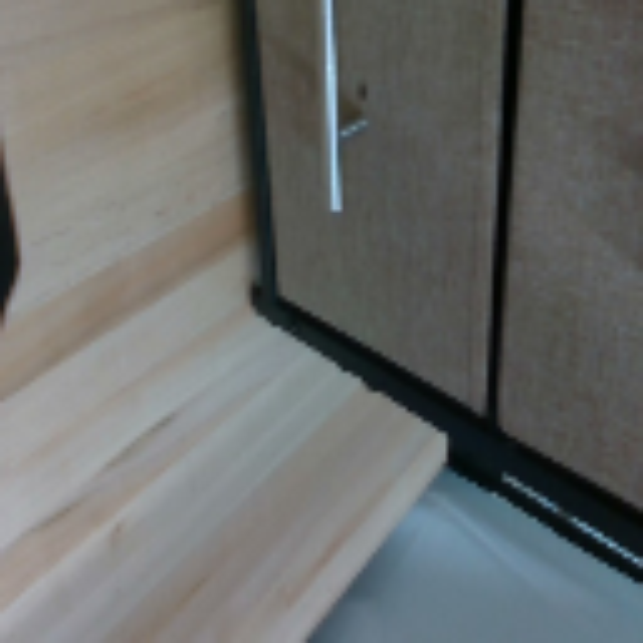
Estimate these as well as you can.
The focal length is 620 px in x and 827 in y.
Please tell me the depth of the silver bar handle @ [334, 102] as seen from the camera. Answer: Around 15.9 inches
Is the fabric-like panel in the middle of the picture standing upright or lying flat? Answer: Standing upright
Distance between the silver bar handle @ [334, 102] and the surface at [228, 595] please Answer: Around 14.6 inches
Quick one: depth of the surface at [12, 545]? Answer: Around 16.9 inches
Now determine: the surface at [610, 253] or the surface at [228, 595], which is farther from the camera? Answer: The surface at [228, 595]
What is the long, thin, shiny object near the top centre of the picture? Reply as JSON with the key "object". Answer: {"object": "metal bar handle"}
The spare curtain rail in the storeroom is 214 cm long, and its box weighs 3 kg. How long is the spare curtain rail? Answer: The spare curtain rail is 214 cm long.
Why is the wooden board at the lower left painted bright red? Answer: The board isn't painted red; it is pale, natural-looking wood with visible grain.
